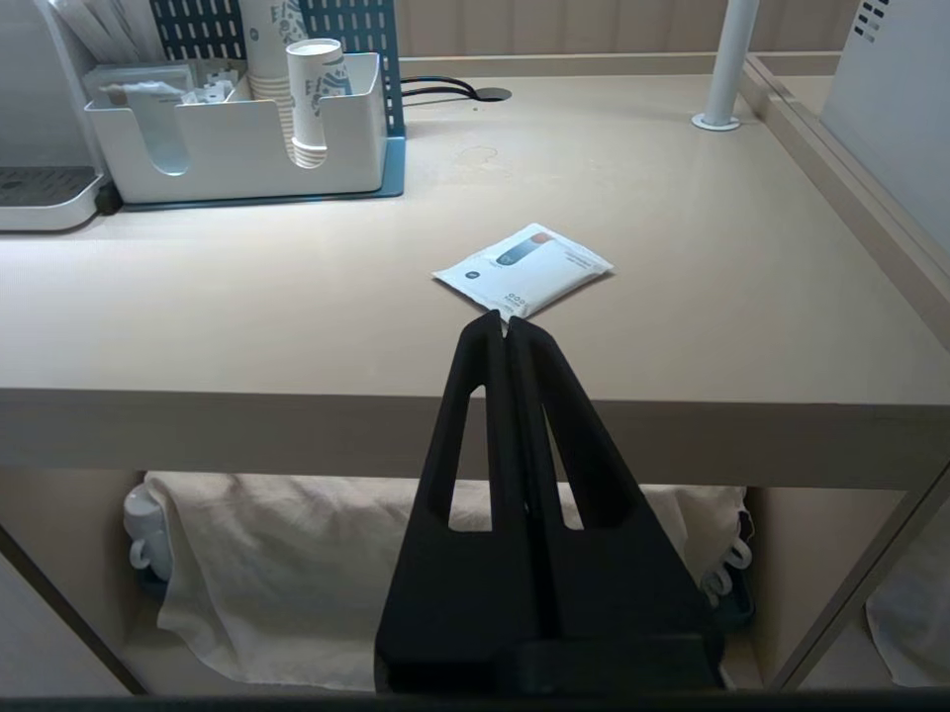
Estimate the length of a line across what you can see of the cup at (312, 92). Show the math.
Real size ≈ 5.8 cm
Edge pixels: (290, 95), (352, 88)
Size in pixels = √((352 − 290)² + (95 − 88)²) = 62 px
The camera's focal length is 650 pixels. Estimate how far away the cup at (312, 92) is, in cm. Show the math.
Distance from the camera = focal length × real size / size in pixels = 650 × 5.8 / 62 = 60.8 cm
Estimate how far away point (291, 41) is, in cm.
63.7
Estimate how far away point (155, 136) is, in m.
0.635
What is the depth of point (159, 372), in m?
0.480
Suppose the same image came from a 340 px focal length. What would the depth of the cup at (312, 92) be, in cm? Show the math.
Distance from the camera = focal length × real size / size in pixels = 340 × 5.8 / 62 = 31.8 cm
